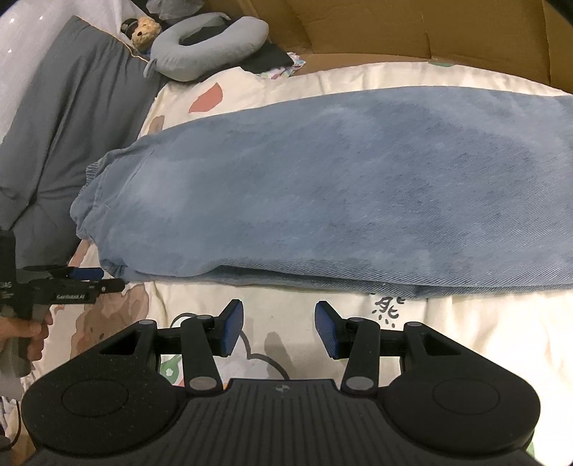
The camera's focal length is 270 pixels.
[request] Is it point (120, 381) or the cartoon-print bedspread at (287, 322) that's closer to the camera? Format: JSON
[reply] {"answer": "point (120, 381)"}
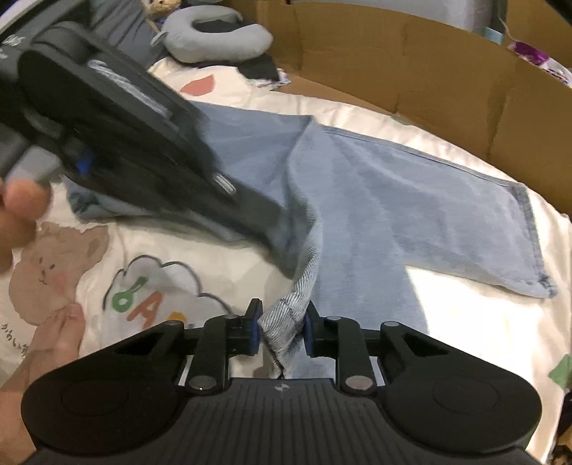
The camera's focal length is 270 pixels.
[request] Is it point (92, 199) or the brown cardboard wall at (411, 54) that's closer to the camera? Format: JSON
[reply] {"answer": "point (92, 199)"}
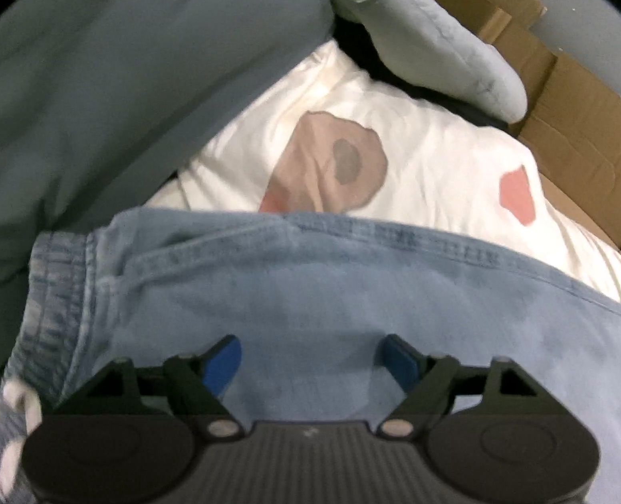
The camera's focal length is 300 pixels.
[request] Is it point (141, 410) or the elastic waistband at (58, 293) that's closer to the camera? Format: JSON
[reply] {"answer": "point (141, 410)"}
